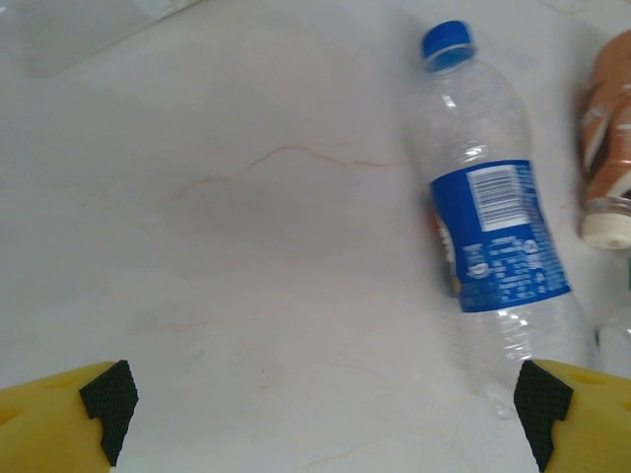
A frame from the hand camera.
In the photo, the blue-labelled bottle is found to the right of the gripper.
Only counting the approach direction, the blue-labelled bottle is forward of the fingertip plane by 0.09 meters.
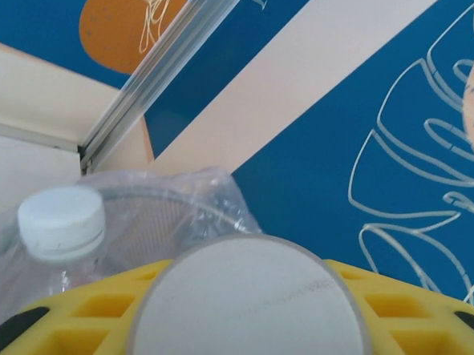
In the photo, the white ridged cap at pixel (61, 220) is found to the left of the gripper.
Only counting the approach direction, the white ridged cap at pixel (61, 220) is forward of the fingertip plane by 0.03 meters.
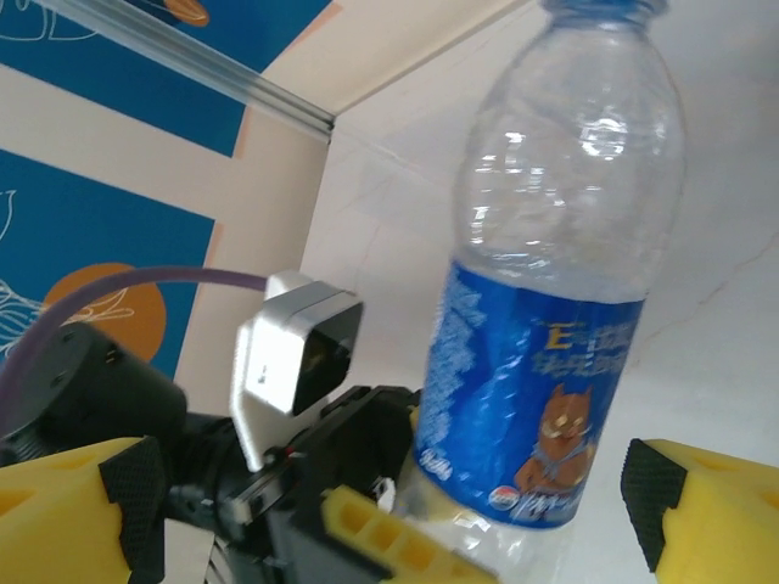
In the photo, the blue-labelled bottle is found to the right of the gripper.
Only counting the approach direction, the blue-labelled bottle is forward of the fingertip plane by 0.07 meters.
